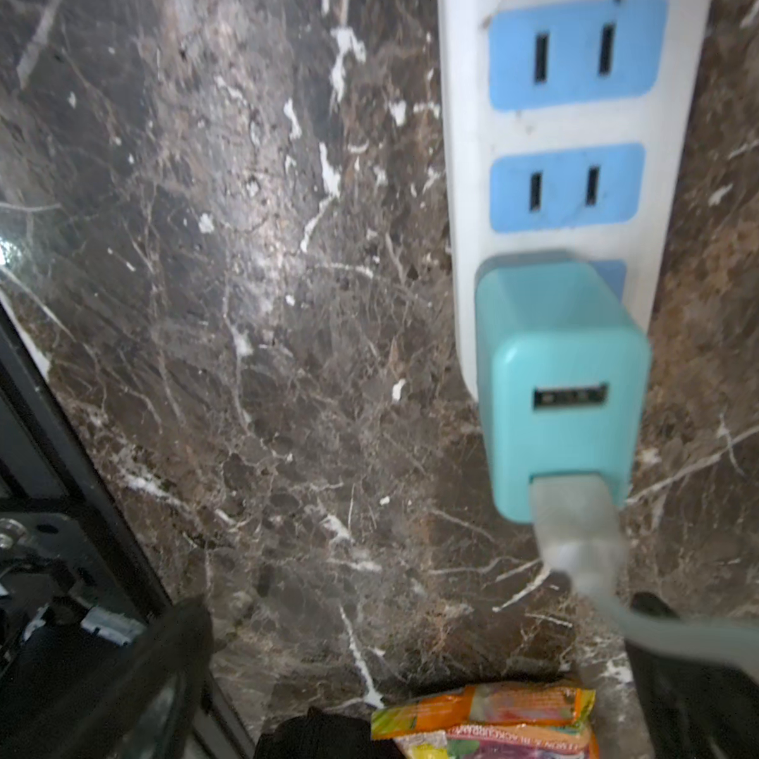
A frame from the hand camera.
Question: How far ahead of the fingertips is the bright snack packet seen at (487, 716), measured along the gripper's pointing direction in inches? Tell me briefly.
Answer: About 2.8 in along the axis.

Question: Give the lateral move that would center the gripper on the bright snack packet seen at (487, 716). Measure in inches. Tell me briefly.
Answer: Estimate: 1.7 in right.

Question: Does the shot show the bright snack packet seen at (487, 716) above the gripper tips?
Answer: No.

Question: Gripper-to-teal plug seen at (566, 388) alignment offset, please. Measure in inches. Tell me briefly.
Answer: 1.2 in right and 1.9 in up, roughly.

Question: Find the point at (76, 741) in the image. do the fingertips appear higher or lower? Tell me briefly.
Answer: The fingertips are higher in the image.

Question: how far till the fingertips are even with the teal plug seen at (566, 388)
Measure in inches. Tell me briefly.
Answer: Around 0.5 in to go.

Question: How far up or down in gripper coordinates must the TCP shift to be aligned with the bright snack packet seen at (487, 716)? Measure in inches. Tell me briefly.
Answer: It's 7.2 in down.

